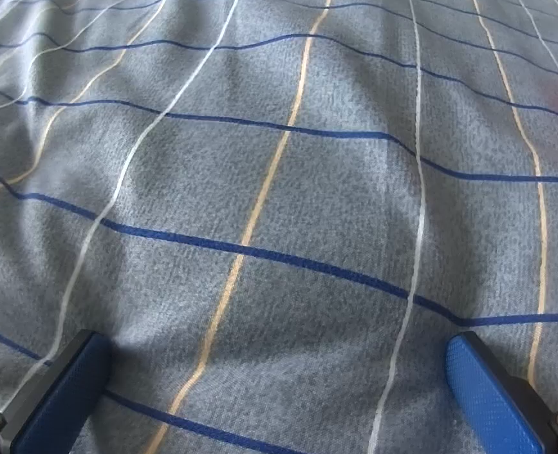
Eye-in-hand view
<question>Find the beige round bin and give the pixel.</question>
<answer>I can't tell, because I don't see any beige round bin.</answer>
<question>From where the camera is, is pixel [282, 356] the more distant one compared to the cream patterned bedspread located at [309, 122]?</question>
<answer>I can't tell, because I don't see any cream patterned bedspread.</answer>
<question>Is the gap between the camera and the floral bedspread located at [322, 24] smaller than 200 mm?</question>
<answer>I don't see a floral bedspread.</answer>
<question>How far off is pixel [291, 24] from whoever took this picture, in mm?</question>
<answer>173 mm</answer>
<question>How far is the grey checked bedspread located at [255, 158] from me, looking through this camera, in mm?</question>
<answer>126 mm</answer>
